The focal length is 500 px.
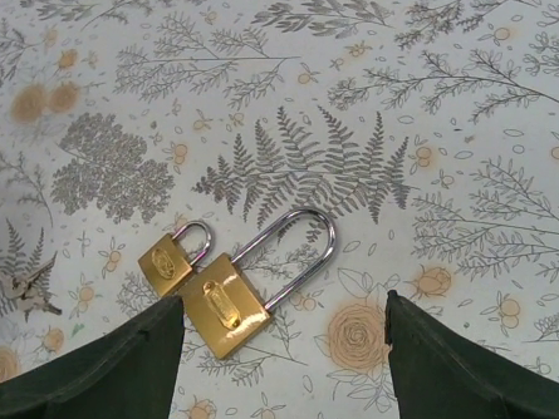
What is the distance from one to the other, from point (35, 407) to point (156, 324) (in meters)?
0.052

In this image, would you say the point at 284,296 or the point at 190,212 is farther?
the point at 190,212

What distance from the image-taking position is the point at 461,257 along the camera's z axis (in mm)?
291

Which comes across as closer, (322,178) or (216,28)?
(322,178)

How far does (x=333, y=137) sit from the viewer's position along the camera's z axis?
1.127 ft

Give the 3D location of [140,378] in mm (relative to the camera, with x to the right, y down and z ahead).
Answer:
(-30, 36, 104)

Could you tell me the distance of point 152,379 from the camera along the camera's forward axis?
0.113 metres

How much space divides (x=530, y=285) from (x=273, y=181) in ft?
0.580

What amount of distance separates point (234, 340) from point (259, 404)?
4.4 cm

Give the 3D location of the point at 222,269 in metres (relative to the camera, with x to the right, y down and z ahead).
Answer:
(-0.037, 0.040, 0.327)

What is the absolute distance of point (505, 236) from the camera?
0.286 meters

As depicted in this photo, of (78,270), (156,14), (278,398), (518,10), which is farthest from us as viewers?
(156,14)

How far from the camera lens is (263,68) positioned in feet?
1.249

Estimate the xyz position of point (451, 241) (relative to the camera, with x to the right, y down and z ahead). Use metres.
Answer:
(0.104, 0.020, 0.296)

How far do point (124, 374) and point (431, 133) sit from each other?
0.893 ft

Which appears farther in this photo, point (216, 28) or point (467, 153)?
point (216, 28)

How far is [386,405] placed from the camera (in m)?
0.281

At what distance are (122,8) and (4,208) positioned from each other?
0.675 feet

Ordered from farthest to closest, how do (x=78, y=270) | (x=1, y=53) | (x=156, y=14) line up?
(x=1, y=53)
(x=156, y=14)
(x=78, y=270)

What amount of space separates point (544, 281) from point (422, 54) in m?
0.168

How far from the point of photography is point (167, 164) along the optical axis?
15.17 inches

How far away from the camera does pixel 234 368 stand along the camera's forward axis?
0.320 m

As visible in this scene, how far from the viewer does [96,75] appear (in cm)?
43.9
